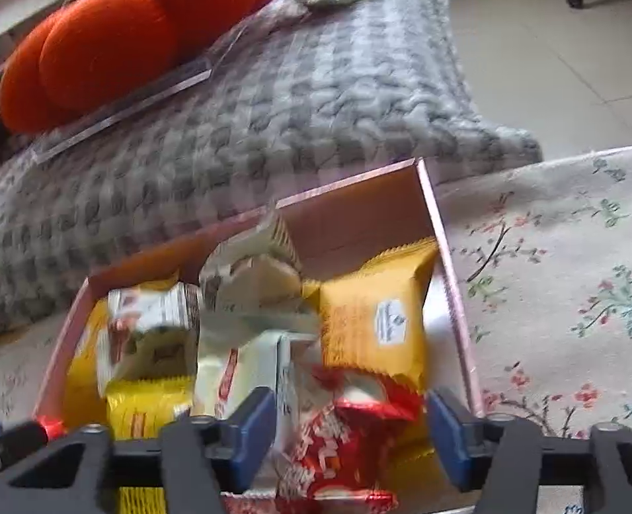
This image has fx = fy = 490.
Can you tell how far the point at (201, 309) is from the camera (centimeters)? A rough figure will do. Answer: Depth: 25 centimeters.
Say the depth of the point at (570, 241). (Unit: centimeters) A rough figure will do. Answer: About 25 centimeters.
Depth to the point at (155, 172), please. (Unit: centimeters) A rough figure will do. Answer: The point at (155, 172) sits about 36 centimeters away.
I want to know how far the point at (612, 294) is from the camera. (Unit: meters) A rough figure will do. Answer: Roughly 0.22 meters from the viewpoint.
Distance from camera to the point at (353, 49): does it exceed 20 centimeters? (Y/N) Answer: Y
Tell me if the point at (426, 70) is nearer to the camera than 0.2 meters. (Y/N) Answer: N
